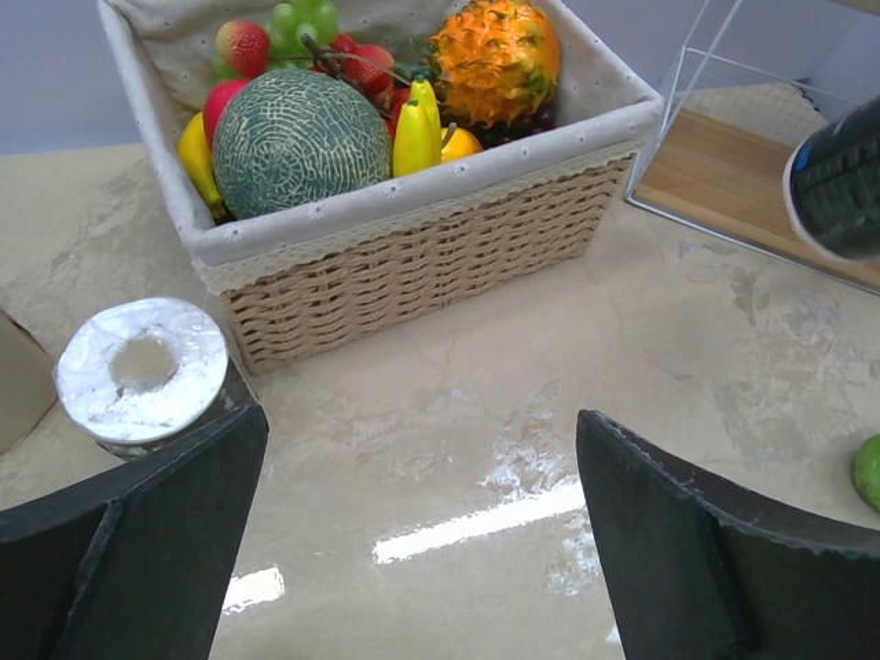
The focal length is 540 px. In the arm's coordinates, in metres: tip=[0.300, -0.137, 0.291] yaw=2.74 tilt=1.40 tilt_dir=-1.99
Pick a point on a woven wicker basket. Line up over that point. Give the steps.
Woven wicker basket: at (310, 278)
Spot straight below the gripper: (393, 573)
Error right in the picture ≈ -0.068 m
Error up in the picture ≈ 0.171 m
Picture right, in the arm's axes = (cos(yaw), sin(yaw)) = (cos(2.74), sin(2.74)) = (-0.920, 0.391)
Picture up, in the arm's axes = (-sin(yaw), cos(yaw)) = (-0.391, -0.920)
Move = error right × picture right + error up × picture up = -0.068 × (-0.920, 0.391) + 0.171 × (-0.391, -0.920) = (-0.004, -0.184) m
Goal = tip + move = (0.300, -0.137) + (-0.004, -0.184) = (0.296, -0.321) m
Distance to move = √((-0.004)² + (-0.184)²) = 0.184 m
Already lined up (within 0.02 m)? 0.184 ≥ 0.02, so no
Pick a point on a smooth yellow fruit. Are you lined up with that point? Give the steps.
Smooth yellow fruit: at (194, 151)
Spot straight below the gripper: (393, 573)
Error right in the picture ≈ -0.176 m
Error up in the picture ≈ 0.294 m
Picture right, in the arm's axes = (cos(yaw), sin(yaw)) = (cos(2.74), sin(2.74)) = (-0.920, 0.391)
Picture up, in the arm's axes = (-sin(yaw), cos(yaw)) = (-0.391, -0.920)
Move = error right × picture right + error up × picture up = -0.176 × (-0.920, 0.391) + 0.294 × (-0.391, -0.920) = (0.047, -0.339) m
Goal = tip + move = (0.300, -0.137) + (0.047, -0.339) = (0.347, -0.476) m
Distance to move = √(0.047² + (-0.339)²) = 0.342 m
Lined up (within 0.02 m)? 0.342 ≥ 0.02, so no
